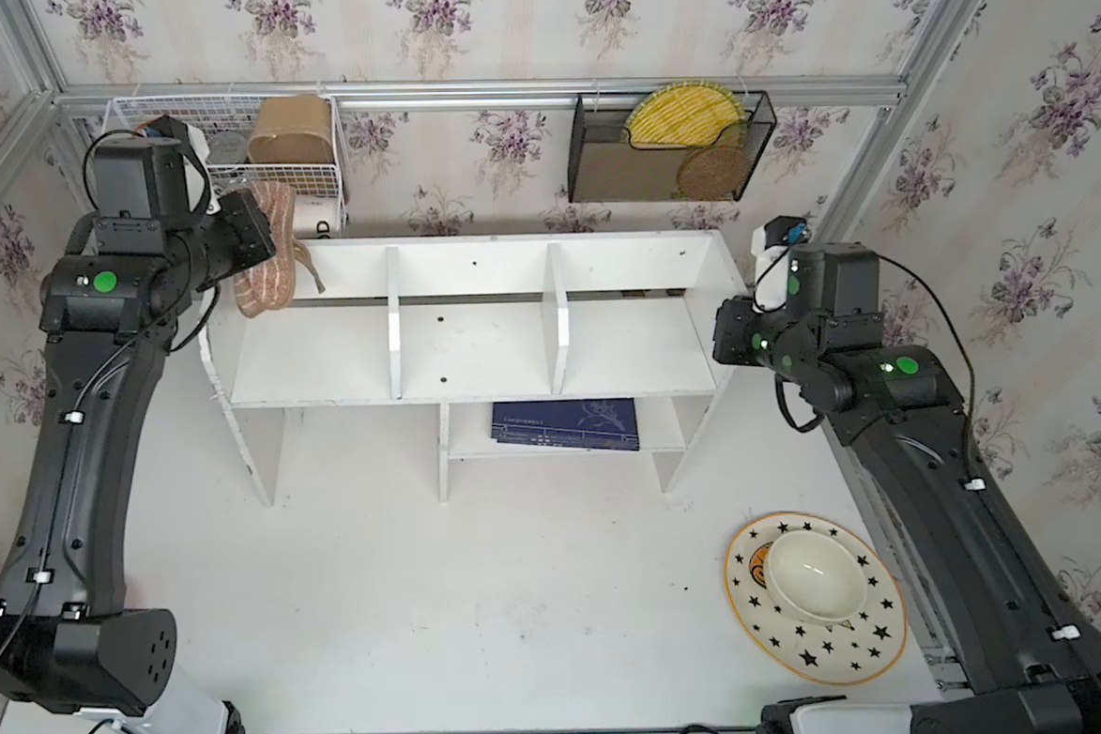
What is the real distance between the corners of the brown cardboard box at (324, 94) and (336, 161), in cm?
9.2
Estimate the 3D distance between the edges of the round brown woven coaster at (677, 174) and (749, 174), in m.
0.103
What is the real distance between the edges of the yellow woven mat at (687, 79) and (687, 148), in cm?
9.8
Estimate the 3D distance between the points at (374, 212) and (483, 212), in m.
0.185
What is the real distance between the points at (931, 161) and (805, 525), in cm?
54.2
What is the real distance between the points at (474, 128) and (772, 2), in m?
0.431
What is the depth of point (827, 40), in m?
0.944
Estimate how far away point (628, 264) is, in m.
0.820
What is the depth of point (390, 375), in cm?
74.3
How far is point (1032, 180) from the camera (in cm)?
82.3
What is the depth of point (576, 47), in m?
0.955
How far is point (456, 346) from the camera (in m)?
0.835
